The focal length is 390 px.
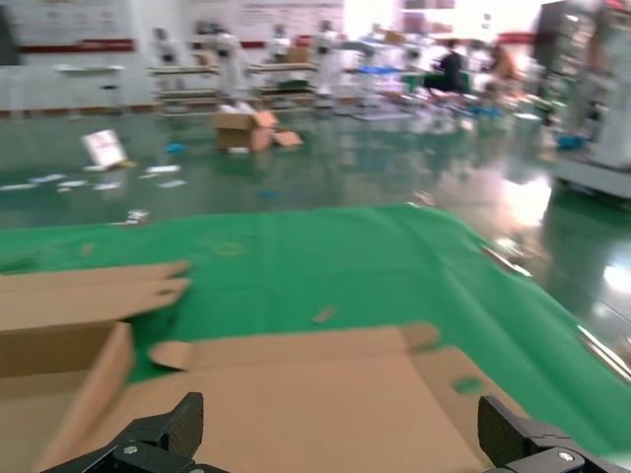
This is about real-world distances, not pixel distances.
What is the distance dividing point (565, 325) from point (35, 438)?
1.819 feet

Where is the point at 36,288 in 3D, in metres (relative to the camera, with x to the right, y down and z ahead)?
(-0.400, 0.070, 0.544)

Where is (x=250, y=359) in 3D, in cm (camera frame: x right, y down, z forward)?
(-7.0, 12.7, 40.6)

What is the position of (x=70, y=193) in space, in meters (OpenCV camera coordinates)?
(-2.080, -0.383, 3.222)

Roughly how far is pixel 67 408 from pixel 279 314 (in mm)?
234

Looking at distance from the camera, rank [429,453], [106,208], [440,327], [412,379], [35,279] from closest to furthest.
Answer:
[429,453] → [412,379] → [440,327] → [35,279] → [106,208]

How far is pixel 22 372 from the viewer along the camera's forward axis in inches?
15.48

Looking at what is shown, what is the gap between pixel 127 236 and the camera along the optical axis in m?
0.71

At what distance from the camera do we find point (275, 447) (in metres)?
0.31

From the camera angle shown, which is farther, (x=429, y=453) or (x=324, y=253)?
(x=324, y=253)

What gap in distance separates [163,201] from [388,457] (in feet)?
9.92

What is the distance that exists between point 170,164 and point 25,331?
3.94 meters

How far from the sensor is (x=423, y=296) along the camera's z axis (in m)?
0.52

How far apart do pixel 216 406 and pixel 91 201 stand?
10.557 feet

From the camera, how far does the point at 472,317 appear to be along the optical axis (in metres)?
0.47

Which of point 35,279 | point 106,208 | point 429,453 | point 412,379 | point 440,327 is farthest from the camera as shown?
point 106,208

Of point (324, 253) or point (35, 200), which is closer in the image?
point (324, 253)

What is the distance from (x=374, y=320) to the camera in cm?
47.0

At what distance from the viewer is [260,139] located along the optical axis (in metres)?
4.44

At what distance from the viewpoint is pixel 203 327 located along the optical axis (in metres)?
0.46

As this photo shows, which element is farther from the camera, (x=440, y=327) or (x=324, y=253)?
(x=324, y=253)

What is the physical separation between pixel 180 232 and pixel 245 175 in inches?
118.59

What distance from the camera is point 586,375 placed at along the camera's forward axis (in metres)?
0.38
